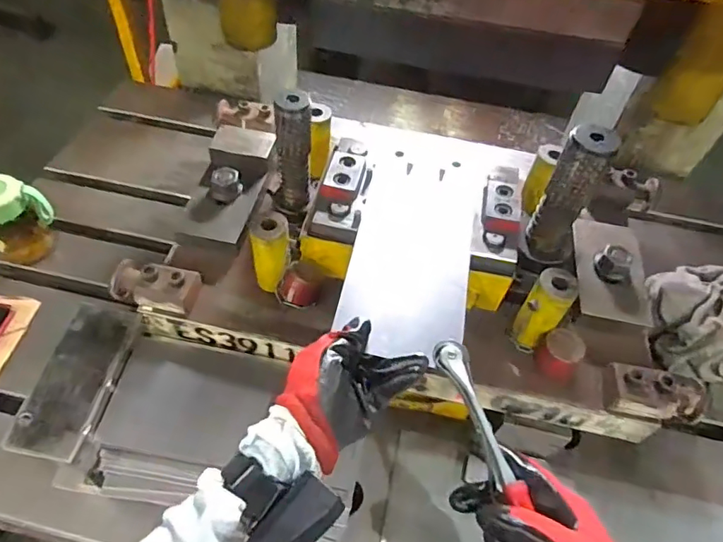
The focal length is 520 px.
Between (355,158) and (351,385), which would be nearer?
(351,385)

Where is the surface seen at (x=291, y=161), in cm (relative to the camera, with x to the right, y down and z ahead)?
(-7.8, -12.0, 56.7)

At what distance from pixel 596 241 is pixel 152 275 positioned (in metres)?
0.530

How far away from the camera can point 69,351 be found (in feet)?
1.740

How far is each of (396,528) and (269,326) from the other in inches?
10.64

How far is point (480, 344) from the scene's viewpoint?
628 millimetres

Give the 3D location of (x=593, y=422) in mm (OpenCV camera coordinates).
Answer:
(248, 162, 562)

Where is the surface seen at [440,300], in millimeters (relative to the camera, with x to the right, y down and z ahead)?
(77, 29, 508)

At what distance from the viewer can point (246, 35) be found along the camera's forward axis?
0.357 meters

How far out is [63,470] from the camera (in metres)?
0.587

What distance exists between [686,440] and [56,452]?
75.4 cm

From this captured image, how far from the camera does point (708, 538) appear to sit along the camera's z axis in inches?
23.66

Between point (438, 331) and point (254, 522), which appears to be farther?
point (438, 331)

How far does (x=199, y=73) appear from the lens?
1.022 m

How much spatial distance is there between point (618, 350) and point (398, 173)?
328mm

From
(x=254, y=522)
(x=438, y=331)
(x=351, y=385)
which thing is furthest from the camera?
(x=438, y=331)

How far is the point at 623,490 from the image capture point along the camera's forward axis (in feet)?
2.018

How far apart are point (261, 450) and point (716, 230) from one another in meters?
0.861

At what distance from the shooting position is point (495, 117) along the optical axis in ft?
4.642

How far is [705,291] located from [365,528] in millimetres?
560

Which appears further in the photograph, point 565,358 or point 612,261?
point 612,261

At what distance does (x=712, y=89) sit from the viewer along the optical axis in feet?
1.072

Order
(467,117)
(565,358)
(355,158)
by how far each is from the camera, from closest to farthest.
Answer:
(565,358) → (355,158) → (467,117)
